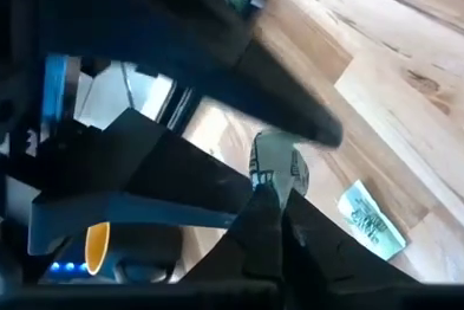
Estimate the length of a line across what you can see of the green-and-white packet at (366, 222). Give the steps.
Actual size ≈ 6.1 cm
Opposite edges: (344, 193), (392, 255)
Size in the image = √((392 − 344)² + (255 − 193)²) = 78 px
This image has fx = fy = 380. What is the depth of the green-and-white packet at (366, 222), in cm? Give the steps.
Distance = focal length × actual size ÷ size in the image = 380 × 6.1 ÷ 78 = 29.7 cm
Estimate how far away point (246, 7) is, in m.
0.49
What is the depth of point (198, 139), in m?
0.55
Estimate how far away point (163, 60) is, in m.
0.09
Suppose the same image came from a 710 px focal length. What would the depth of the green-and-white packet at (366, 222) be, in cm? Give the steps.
Distance = focal length × actual size ÷ size in the image = 710 × 6.1 ÷ 78 = 55.5 cm
